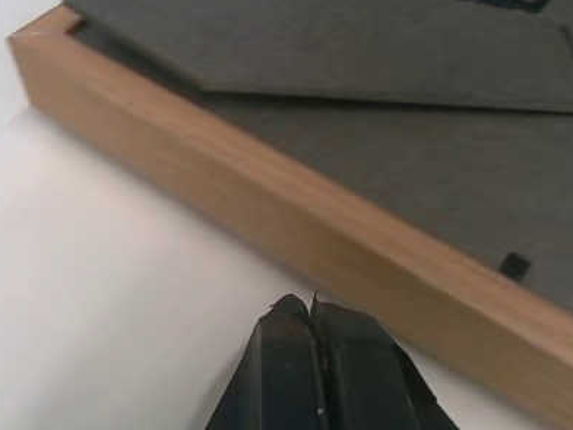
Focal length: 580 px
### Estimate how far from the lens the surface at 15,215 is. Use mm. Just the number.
127

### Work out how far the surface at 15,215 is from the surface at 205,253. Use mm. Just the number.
45

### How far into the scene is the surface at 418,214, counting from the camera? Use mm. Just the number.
109

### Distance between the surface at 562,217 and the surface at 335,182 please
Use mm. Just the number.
45

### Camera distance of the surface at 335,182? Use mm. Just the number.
111

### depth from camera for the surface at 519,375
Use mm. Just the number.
102

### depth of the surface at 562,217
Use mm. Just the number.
114

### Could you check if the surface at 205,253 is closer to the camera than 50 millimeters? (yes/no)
No.

